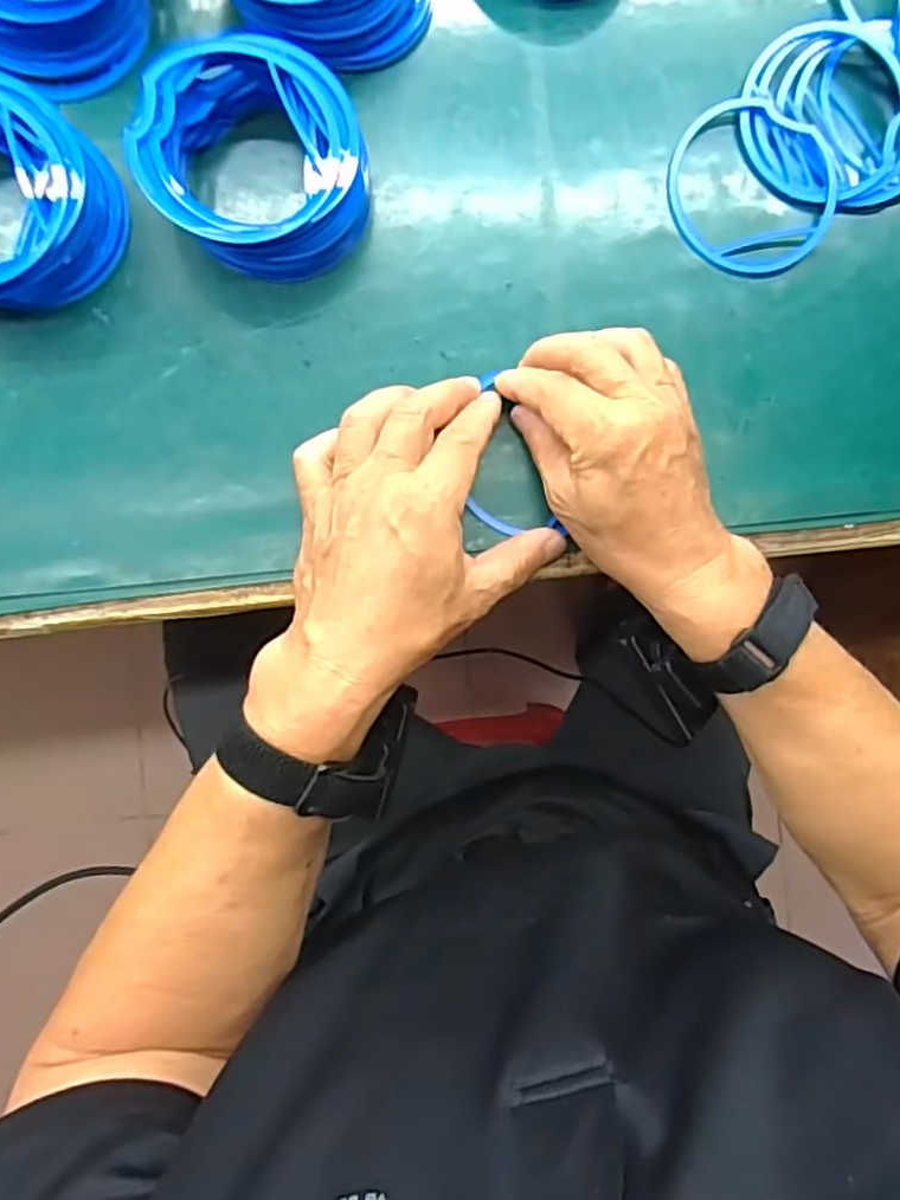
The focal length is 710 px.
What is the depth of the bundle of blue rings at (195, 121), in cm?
34.5
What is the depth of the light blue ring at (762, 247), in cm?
39.3
